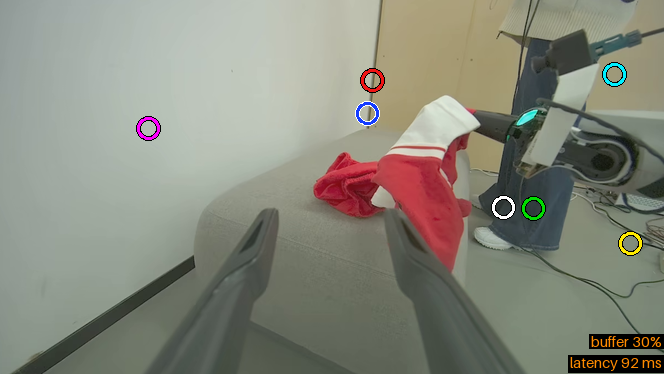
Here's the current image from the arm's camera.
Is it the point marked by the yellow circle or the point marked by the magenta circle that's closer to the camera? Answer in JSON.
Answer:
{"answer": "point marked by the magenta circle"}
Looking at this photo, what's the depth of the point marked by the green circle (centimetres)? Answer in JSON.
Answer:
{"answer_cm": 87.7}
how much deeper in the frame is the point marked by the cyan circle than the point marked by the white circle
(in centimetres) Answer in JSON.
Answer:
{"answer_cm": 24.3}
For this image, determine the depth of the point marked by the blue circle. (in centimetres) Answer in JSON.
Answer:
{"answer_cm": 197.0}
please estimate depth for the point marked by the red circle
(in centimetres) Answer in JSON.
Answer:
{"answer_cm": 185.3}
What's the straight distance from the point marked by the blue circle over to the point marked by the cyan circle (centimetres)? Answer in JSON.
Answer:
{"answer_cm": 135.9}
